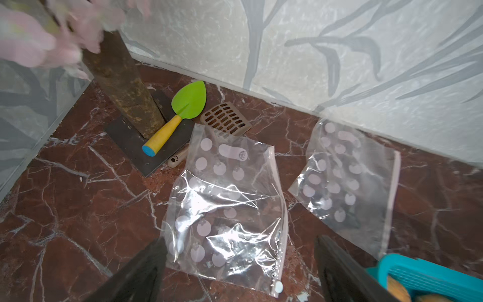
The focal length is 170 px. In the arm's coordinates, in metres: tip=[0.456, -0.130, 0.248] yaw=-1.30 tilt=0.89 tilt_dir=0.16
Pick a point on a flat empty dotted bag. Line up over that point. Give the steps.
Flat empty dotted bag: at (224, 209)
Going straight down, the gripper lands at: (223, 234)
Offset right in the image ≈ 0.001 m
Offset up in the image ≈ 0.041 m
Image right, in the arm's axes = (cos(yaw), sin(yaw)) = (cos(-1.30), sin(-1.30)) = (0.267, -0.964)
Image up, in the arm's axes = (-sin(yaw), cos(yaw)) = (0.964, 0.267)
Move = offset right * image right + offset up * image up = 0.001 * (0.267, -0.964) + 0.041 * (0.964, 0.267) = (0.040, 0.010) m
Target = tip + move = (0.456, -0.130) + (0.040, 0.010) = (0.496, -0.120) m
Length of the move = sqrt(0.040^2 + 0.010^2) = 0.041 m
Lined up before the move (within 0.02 m)? 0.041 >= 0.02, so no
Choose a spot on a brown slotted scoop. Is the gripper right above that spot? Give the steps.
Brown slotted scoop: at (226, 119)
Going straight down, the gripper lands at: (223, 234)
Offset right in the image ≈ -0.003 m
Offset up in the image ≈ 0.221 m
Image right, in the arm's axes = (cos(yaw), sin(yaw)) = (cos(-1.30), sin(-1.30)) = (0.267, -0.964)
Image up, in the arm's axes = (-sin(yaw), cos(yaw)) = (0.964, 0.267)
Move = offset right * image right + offset up * image up = -0.003 * (0.267, -0.964) + 0.221 * (0.964, 0.267) = (0.212, 0.062) m
Target = tip + move = (0.456, -0.130) + (0.212, 0.062) = (0.668, -0.068) m
Length of the move = sqrt(0.212^2 + 0.062^2) = 0.221 m
Lined up (within 0.02 m)? 0.221 >= 0.02, so no
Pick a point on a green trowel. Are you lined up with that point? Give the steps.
Green trowel: at (182, 109)
Going straight down, the gripper lands at: (223, 234)
Offset right in the image ≈ -0.101 m
Offset up in the image ≈ 0.241 m
Image right, in the arm's axes = (cos(yaw), sin(yaw)) = (cos(-1.30), sin(-1.30)) = (0.267, -0.964)
Image up, in the arm's axes = (-sin(yaw), cos(yaw)) = (0.964, 0.267)
Move = offset right * image right + offset up * image up = -0.101 * (0.267, -0.964) + 0.241 * (0.964, 0.267) = (0.205, 0.162) m
Target = tip + move = (0.456, -0.130) + (0.205, 0.162) = (0.661, 0.032) m
Length of the move = sqrt(0.205^2 + 0.162^2) = 0.261 m
Lined up (within 0.02 m)? 0.261 >= 0.02, so no
